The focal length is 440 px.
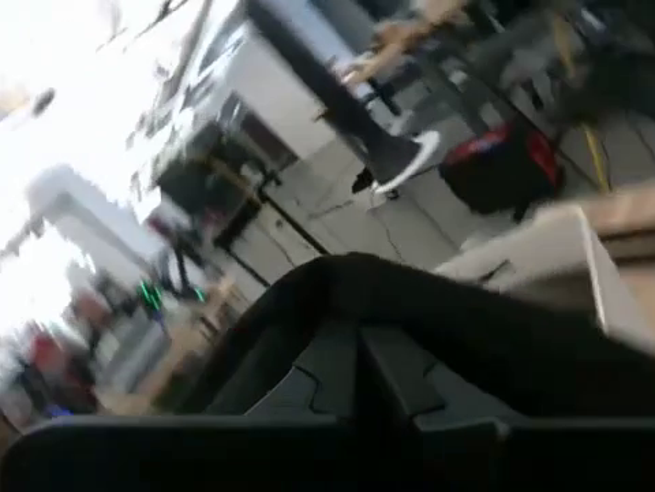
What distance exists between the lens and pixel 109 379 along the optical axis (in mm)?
2413

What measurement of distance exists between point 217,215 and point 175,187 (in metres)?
0.353

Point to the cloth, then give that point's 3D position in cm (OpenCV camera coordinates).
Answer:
[425, 321], at (2.3, 1.8, 10.6)

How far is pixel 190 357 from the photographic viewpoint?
8.619ft

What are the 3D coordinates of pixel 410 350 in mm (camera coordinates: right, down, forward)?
(14, 18, 77)

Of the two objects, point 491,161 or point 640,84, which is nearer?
point 640,84

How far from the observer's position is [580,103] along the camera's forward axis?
0.247m

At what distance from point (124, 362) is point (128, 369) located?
4.5cm

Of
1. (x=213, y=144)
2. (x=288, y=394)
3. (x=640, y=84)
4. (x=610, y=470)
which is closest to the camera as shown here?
(x=610, y=470)

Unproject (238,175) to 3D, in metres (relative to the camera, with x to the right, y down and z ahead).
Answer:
(-0.631, -0.493, 3.100)

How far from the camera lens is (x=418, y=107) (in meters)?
3.623

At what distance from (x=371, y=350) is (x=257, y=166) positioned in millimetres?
3146

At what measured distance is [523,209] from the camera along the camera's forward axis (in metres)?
2.312

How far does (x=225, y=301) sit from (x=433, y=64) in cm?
193.2

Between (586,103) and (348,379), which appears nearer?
(348,379)

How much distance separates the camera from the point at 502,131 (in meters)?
2.130

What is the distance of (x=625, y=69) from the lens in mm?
227

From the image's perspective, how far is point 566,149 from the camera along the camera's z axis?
231.0 centimetres
